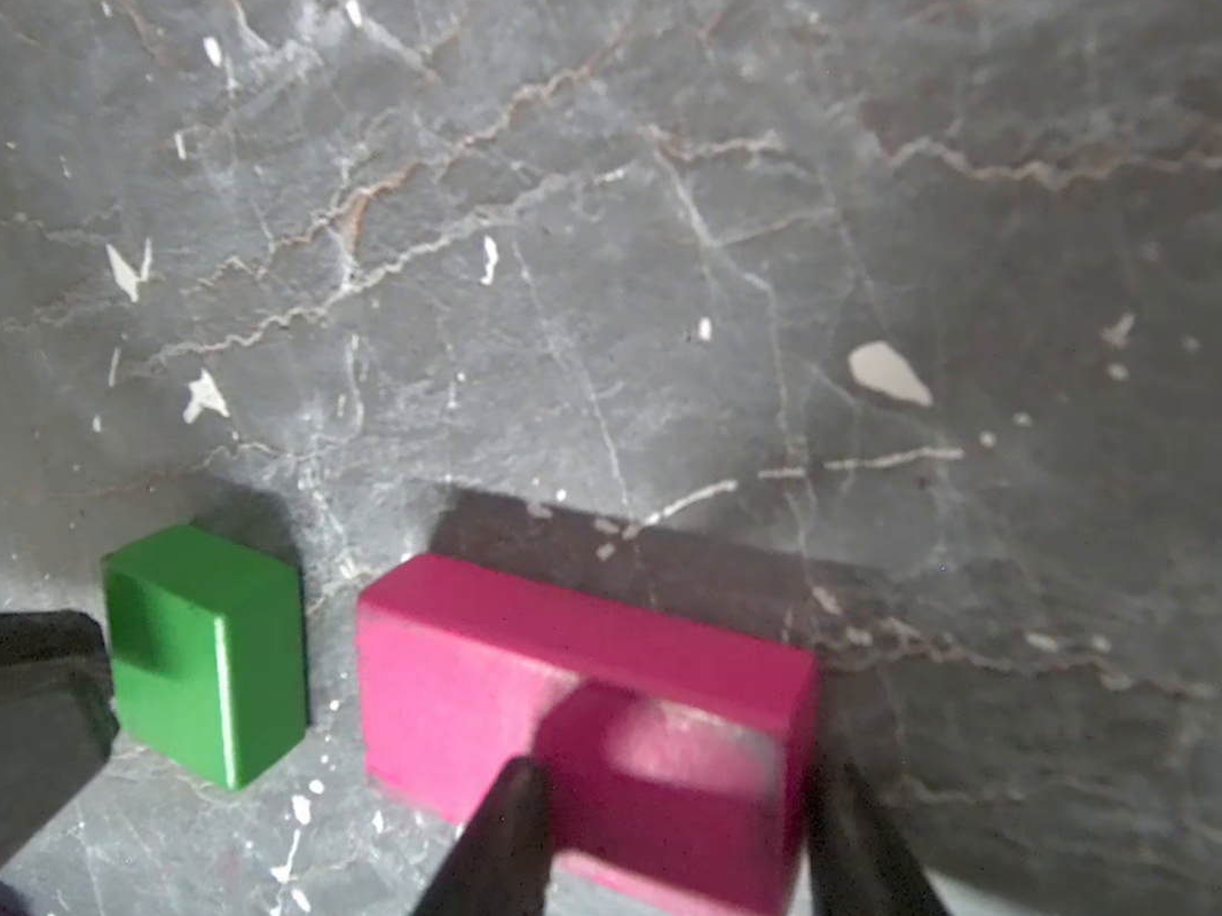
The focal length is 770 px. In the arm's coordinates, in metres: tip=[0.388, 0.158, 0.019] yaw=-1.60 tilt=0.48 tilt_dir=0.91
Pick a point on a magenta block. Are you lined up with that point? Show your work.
Magenta block: at (580, 686)
Spot straight below the gripper: (698, 792)
Gap right in the picture ≈ -0.011 m
Gap up in the picture ≈ 0.015 m
Picture right, in the arm's axes = (cos(yaw), sin(yaw)) = (cos(-1.60), sin(-1.60)) = (-0.029, -1.000)
Picture up, in the arm's axes = (-sin(yaw), cos(yaw)) = (1.000, -0.029)
Move = gap right · picture right + gap up · picture up = -0.011 · (-0.029, -1.000) + 0.015 · (1.000, -0.029) = (0.015, 0.011) m
Goal = tip + move = (0.388, 0.158) + (0.015, 0.011) = (0.403, 0.169) m
Length of the move = √(0.015² + 0.011²) = 0.019 m
Lined up (within 0.02 m)? 0.019 < 0.02, so yes
